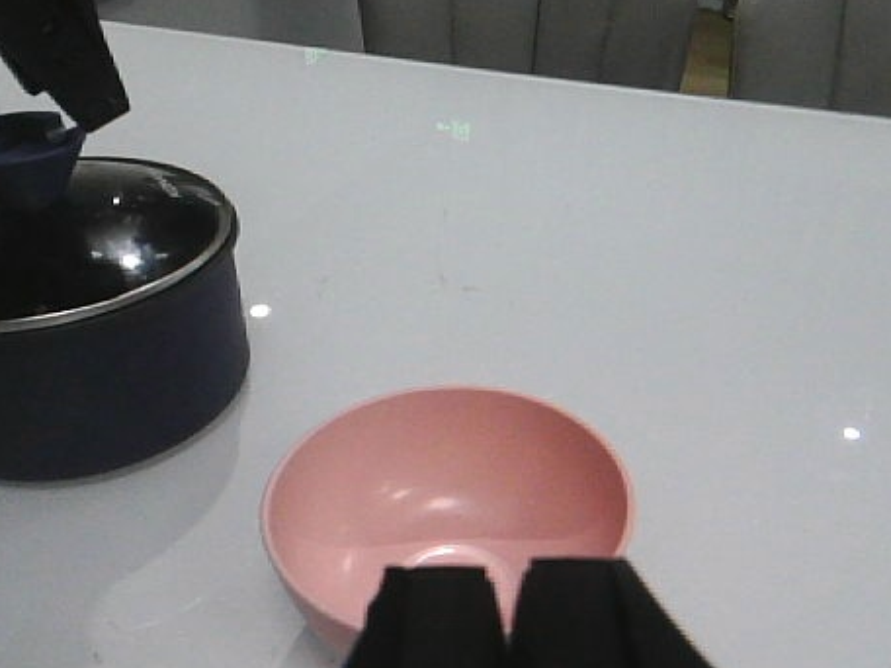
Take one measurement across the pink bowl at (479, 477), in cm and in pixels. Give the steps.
Real span ≈ 13.4 cm
Edge pixels: (264, 538), (629, 482)
Span in the image = sqrt((629 - 264)^2 + (538 - 482)^2) = 369 px
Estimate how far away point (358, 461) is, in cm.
39.1
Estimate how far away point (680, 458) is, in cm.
45.9
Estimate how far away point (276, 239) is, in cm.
65.0
